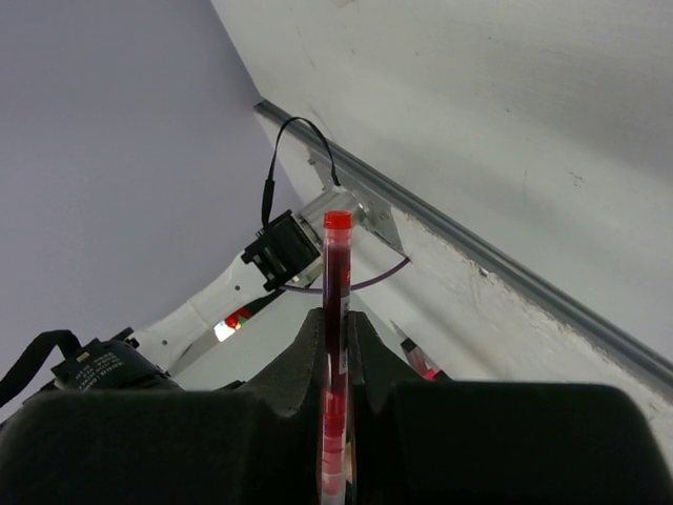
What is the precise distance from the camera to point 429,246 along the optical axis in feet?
1.544

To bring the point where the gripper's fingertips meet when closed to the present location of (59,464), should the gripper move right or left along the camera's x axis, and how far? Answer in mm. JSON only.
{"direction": "left", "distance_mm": 19}

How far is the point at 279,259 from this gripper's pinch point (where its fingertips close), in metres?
0.386

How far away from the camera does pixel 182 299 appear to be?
87.2cm

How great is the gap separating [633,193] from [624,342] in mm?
138

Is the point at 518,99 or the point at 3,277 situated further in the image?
the point at 3,277

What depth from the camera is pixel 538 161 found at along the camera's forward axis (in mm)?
244

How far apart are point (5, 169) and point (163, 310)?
38.0 centimetres

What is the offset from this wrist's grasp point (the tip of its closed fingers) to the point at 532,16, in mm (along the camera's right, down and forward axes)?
(89, -132, 37)

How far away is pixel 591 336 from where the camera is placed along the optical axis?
314mm

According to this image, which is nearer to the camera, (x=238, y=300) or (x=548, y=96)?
(x=548, y=96)

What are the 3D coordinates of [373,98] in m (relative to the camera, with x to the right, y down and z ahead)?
(0.028, -0.138, 0.362)

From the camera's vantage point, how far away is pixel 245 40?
1.834 feet

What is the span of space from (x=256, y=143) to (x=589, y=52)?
67.7 centimetres

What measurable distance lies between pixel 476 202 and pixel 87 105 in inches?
22.78

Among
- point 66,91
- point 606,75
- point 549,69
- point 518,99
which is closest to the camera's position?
point 606,75

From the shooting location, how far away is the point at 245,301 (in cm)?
53.5

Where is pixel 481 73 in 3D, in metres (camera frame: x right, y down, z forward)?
(0.080, -0.105, 0.236)

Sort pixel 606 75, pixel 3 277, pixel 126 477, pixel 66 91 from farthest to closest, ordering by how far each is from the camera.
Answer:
pixel 3 277
pixel 66 91
pixel 606 75
pixel 126 477

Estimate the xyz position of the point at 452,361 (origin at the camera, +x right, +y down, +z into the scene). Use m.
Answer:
(0.202, 0.193, 0.752)

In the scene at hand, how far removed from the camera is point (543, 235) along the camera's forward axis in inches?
11.26

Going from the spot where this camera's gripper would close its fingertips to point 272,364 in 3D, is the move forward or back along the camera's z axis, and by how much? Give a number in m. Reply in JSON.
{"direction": "back", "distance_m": 0.053}

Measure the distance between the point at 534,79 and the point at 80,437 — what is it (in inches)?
9.25

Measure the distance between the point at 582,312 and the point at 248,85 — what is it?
630 mm

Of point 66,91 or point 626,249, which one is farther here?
point 66,91

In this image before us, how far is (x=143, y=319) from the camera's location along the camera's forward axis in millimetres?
849

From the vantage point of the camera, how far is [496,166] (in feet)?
0.917
